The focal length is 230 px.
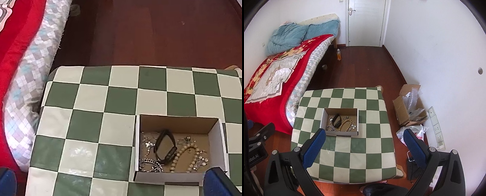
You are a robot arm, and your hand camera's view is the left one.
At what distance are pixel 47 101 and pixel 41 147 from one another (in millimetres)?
125

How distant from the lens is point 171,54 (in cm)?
125.3

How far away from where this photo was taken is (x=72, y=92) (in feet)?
1.837

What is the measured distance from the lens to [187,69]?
60.6 cm

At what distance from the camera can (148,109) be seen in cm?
53.1

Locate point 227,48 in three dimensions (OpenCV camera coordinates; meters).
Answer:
(0.678, -0.317, 1.310)

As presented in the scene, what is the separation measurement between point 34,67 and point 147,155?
390mm

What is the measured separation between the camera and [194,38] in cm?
134.4

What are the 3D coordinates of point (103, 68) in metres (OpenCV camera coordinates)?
(-0.047, -0.079, 0.604)

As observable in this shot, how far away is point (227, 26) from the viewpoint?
1.441 m

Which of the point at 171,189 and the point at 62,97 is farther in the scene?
the point at 62,97

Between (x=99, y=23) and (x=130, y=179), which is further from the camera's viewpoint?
(x=99, y=23)

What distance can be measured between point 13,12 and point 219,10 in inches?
58.01

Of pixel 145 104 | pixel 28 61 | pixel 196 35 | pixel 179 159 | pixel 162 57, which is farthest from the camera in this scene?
pixel 196 35

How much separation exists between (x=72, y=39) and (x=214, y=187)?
1324 millimetres

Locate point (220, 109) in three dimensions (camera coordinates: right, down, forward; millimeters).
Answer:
(249, 28, 534)

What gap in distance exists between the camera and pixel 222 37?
1.365 meters

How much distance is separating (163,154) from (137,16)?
3.921 feet

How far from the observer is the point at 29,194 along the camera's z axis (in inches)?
16.11

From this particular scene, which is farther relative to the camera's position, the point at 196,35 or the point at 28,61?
the point at 196,35

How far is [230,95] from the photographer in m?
0.561

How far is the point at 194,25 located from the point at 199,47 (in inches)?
8.52

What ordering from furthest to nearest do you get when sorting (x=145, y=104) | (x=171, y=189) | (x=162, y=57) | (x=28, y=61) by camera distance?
1. (x=162, y=57)
2. (x=28, y=61)
3. (x=145, y=104)
4. (x=171, y=189)
